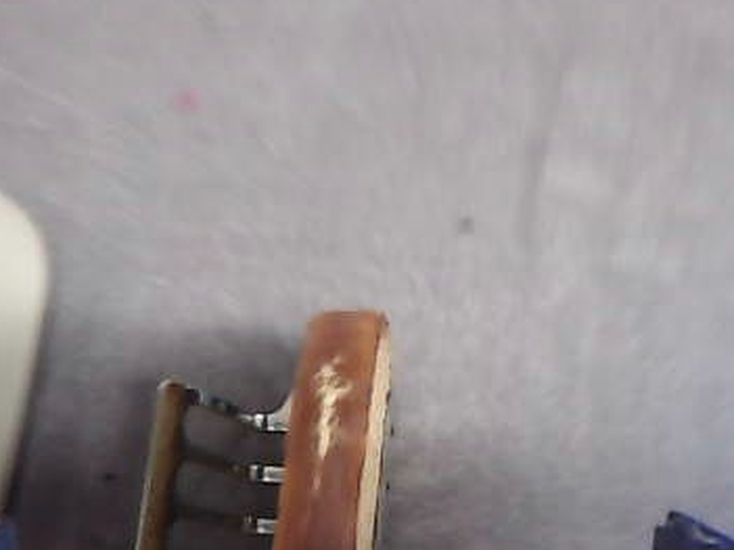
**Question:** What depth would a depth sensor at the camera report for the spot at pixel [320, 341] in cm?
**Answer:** 22.1

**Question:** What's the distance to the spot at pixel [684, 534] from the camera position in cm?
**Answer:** 11.3

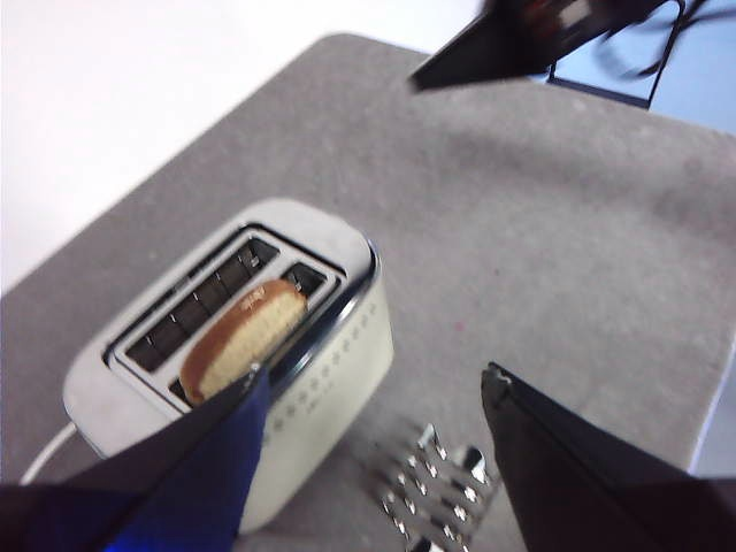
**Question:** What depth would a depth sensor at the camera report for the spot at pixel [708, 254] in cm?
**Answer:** 61.5

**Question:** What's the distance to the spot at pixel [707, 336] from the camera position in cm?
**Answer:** 55.5

